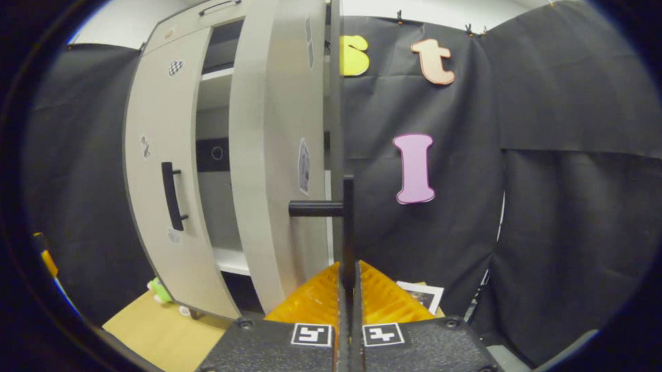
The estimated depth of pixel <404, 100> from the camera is 16 inches.
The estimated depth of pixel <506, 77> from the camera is 14 inches.
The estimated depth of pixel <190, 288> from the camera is 8 inches.
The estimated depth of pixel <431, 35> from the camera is 14 inches.
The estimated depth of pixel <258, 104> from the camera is 4 inches.
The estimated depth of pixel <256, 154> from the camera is 4 inches.
